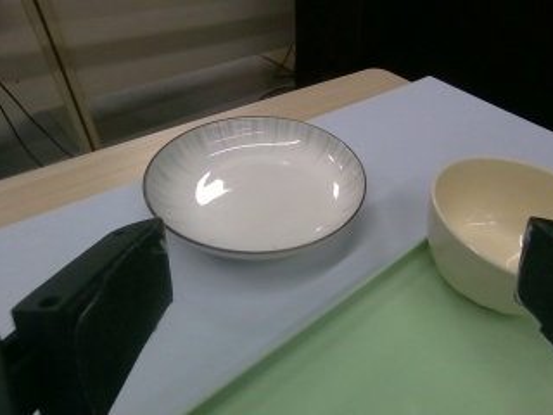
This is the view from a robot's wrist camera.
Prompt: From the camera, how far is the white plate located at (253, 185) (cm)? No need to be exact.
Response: approximately 34 centimetres

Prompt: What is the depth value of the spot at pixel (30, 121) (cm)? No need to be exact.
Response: approximately 127 centimetres

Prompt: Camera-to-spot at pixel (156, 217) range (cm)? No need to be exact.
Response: approximately 27 centimetres

